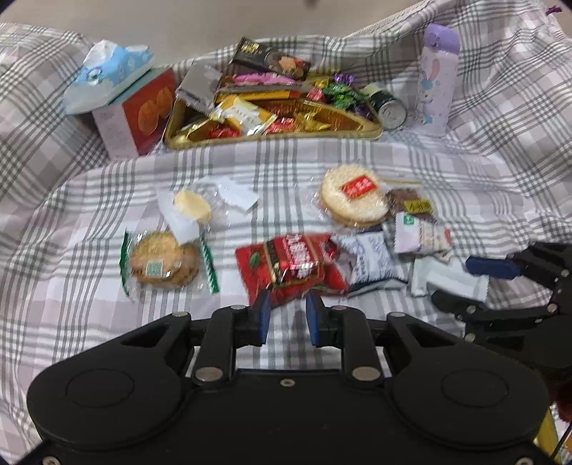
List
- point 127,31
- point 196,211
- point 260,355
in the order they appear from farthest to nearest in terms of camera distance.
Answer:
point 127,31 → point 196,211 → point 260,355

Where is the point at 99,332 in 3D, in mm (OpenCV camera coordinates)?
(-160, 83, 171)

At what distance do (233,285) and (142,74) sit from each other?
1.165ft

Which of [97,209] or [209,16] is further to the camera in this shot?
[209,16]

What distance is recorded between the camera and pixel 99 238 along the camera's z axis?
23.4cm

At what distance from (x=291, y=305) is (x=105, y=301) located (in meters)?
0.166

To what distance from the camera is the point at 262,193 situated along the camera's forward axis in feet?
0.918

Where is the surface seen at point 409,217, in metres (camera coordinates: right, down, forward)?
(0.107, -0.014, 0.219)

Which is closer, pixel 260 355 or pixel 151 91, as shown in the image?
pixel 260 355

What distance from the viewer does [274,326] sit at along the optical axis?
7.51 inches

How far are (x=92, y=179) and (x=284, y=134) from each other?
253 mm

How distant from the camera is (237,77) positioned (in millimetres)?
355

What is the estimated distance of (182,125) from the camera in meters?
0.331

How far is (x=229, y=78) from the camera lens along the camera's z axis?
359 mm

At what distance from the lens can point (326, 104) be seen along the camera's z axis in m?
0.344

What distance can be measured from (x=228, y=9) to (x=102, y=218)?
39.3 centimetres

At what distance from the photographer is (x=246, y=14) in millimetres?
341

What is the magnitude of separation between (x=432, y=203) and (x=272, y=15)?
404 mm

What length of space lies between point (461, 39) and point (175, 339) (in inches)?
21.71

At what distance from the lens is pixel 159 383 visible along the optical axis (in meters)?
0.051

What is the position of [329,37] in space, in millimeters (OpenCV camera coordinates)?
(73, -354, 383)

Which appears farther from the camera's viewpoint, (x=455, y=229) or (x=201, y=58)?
(x=201, y=58)

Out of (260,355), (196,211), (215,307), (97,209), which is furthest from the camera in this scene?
(97,209)
